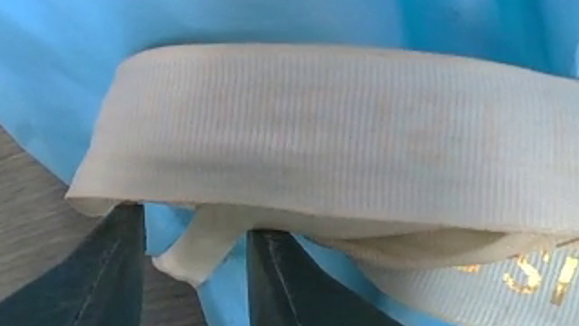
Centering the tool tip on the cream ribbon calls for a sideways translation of 4.0 centimetres to the right.
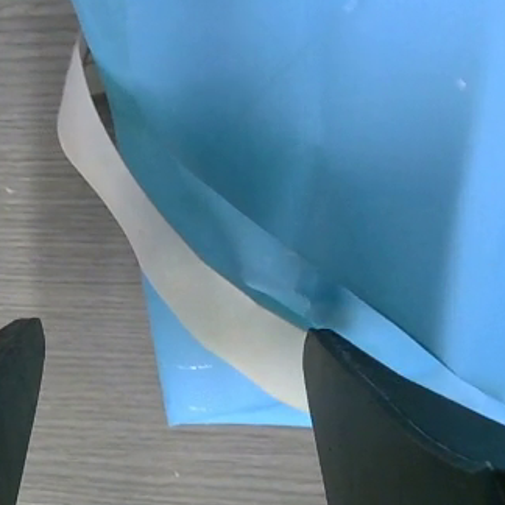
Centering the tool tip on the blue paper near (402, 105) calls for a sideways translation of 5.8 centimetres to the right.
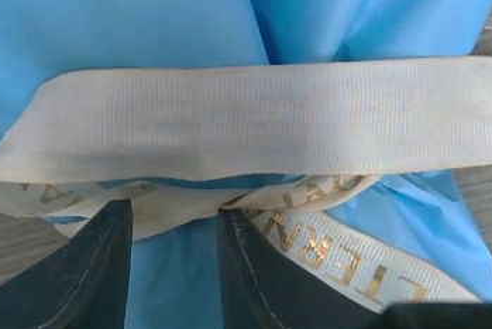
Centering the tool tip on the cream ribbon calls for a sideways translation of 1.5 centimetres to the left.
